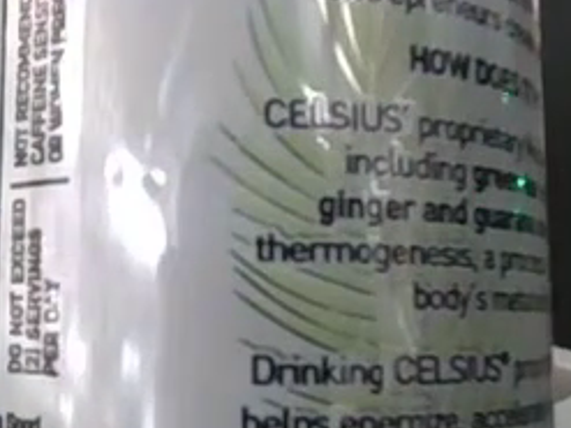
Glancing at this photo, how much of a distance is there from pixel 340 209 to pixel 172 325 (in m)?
0.014

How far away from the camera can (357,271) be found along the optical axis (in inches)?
2.13

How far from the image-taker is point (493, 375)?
59mm

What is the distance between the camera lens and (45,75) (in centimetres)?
5.5

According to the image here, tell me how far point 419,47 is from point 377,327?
0.020 metres

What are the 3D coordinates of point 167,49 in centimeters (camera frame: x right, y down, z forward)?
(-0.8, -1.2, 5.3)

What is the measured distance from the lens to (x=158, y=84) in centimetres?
5.3

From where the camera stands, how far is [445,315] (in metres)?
0.057

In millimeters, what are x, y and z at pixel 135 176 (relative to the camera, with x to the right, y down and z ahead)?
(-11, -3, 53)

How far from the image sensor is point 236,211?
53mm

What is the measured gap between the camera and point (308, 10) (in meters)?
0.055

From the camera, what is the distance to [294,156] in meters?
0.054

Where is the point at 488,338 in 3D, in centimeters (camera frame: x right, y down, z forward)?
(1.5, 0.9, 5.9)

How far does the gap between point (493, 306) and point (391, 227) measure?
0.011 m

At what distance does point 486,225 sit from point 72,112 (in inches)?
1.25

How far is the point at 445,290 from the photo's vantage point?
5.7 cm
